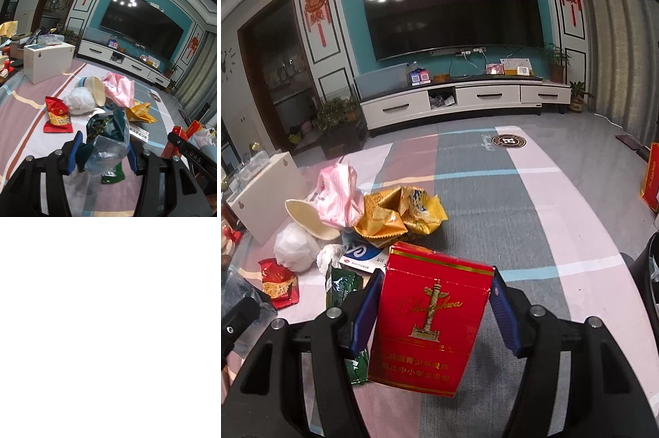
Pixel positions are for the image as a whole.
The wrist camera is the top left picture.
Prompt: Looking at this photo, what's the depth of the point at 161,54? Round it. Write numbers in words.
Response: Six feet.

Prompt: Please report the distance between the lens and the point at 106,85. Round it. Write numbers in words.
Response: One foot.

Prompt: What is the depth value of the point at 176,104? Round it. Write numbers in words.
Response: Seven feet.

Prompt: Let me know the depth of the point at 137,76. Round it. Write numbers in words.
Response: Seven feet.

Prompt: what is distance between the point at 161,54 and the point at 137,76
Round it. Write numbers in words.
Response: Three feet.

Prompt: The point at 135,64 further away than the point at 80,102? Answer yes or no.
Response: Yes.

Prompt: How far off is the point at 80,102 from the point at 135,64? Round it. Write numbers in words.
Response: Six feet.

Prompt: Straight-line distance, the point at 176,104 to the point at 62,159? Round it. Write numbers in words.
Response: Nine feet.

